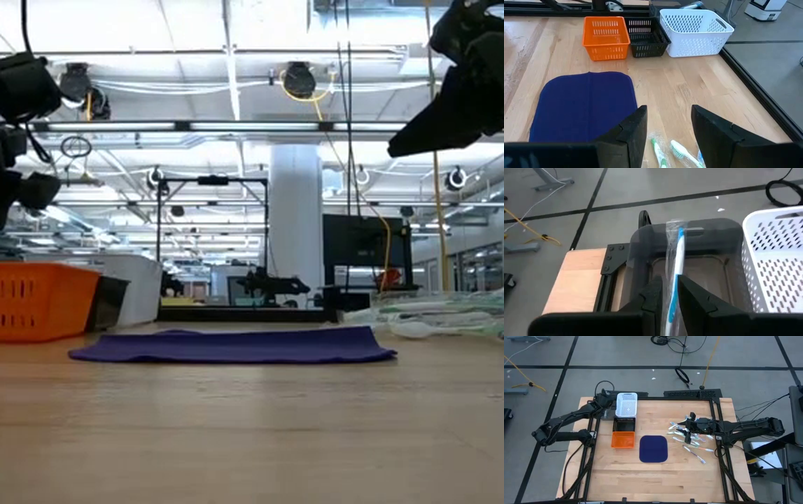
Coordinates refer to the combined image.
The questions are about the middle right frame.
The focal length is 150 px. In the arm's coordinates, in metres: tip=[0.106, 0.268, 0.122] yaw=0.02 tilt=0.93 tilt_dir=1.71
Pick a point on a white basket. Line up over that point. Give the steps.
White basket: at (778, 257)
Going straight down, the gripper lands at: (674, 306)
Offset right in the image ~ 0.157 m
Offset up in the image ~ 0.074 m
Image right, in the arm's axes = (cos(yaw), sin(yaw)) = (cos(0.02), sin(0.02)) = (1.000, 0.020)
Image up, in the arm's axes = (-sin(yaw), cos(yaw)) = (-0.020, 1.000)
Move = offset right * image right + offset up * image up = 0.157 * (1.000, 0.020) + 0.074 * (-0.020, 1.000) = (0.156, 0.077) m
Goal = tip + move = (0.106, 0.268) + (0.156, 0.077) = (0.262, 0.345) m
Distance to move = sqrt(0.156**2 + 0.077**2) = 0.174 m
Already lined up (within 0.02 m)? 0.174 >= 0.02, so no
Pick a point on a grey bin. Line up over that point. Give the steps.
Grey bin: at (691, 257)
Going straight down, the gripper lands at: (674, 306)
Offset right in the image ~ 0.033 m
Offset up in the image ~ 0.091 m
Image right, in the arm's axes = (cos(yaw), sin(yaw)) = (cos(0.02), sin(0.02)) = (1.000, 0.020)
Image up, in the arm's axes = (-sin(yaw), cos(yaw)) = (-0.020, 1.000)
Move = offset right * image right + offset up * image up = 0.033 * (1.000, 0.020) + 0.091 * (-0.020, 1.000) = (0.031, 0.092) m
Goal = tip + move = (0.106, 0.268) + (0.031, 0.092) = (0.137, 0.360) m
Distance to move = sqrt(0.031**2 + 0.092**2) = 0.097 m
Already lined up (within 0.02 m)? 0.097 >= 0.02, so no
